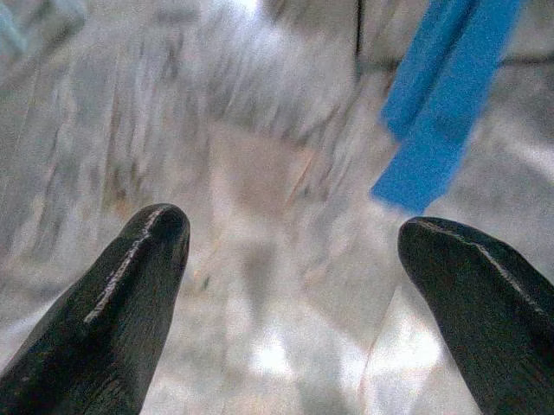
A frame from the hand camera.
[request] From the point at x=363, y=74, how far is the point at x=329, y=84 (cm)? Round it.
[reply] 10 cm
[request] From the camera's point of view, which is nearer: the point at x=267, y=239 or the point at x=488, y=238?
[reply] The point at x=488, y=238
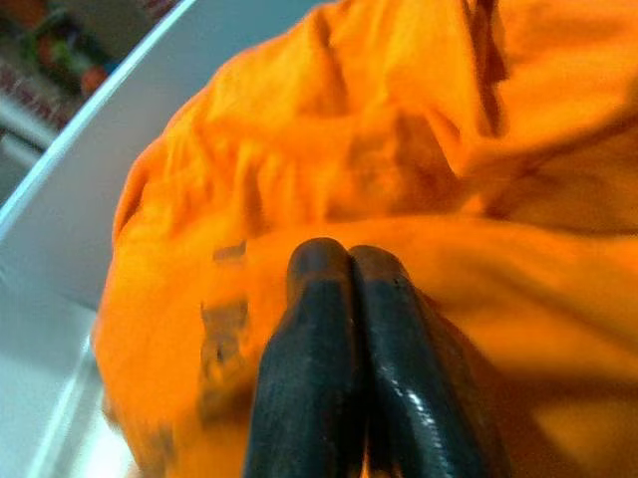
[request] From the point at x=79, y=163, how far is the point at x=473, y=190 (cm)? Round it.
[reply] 31 cm
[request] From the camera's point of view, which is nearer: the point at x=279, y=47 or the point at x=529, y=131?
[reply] The point at x=529, y=131
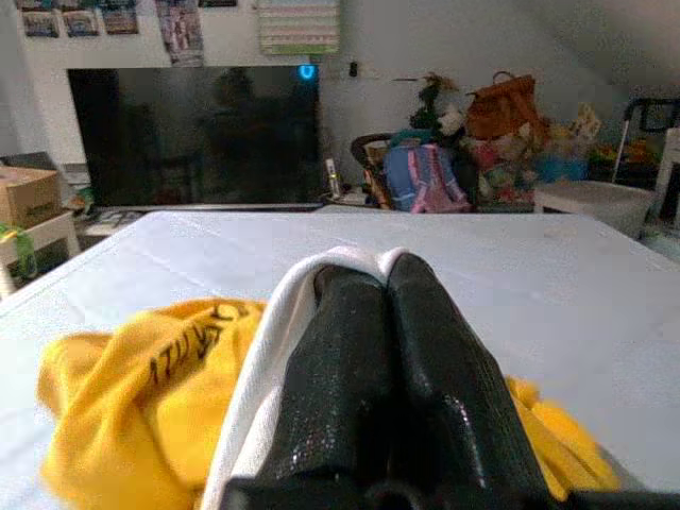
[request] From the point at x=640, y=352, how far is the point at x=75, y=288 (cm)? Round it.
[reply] 56 cm
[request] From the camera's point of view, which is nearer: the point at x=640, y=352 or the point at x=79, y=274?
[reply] The point at x=640, y=352
